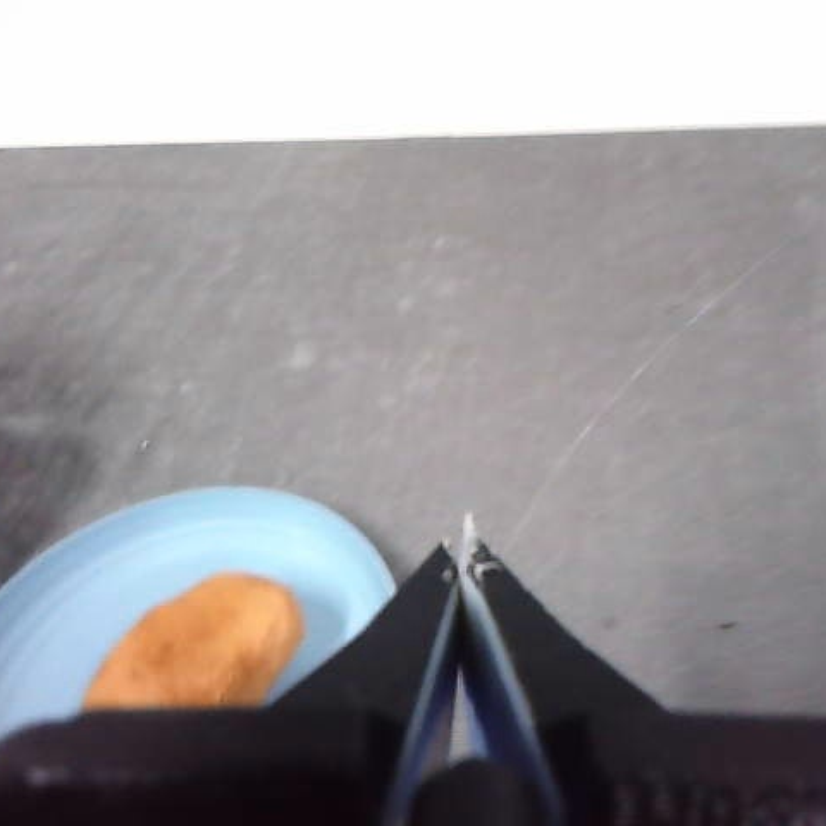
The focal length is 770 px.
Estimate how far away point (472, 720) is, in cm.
11.2
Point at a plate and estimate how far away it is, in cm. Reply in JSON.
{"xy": [107, 570], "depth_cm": 38.5}
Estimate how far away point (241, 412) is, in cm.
47.9
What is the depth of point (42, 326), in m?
0.557
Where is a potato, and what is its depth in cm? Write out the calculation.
Location: (200, 642)
Edge pixels: (117, 642), (303, 637)
Apparent size = √((303 - 117)² + (642 - 637)²) = 186 px
Physical size ≈ 7.1 cm
Distance from the camera = focal length · physical size / apparent size = 770 · 7.1 / 186 = 29.4 cm
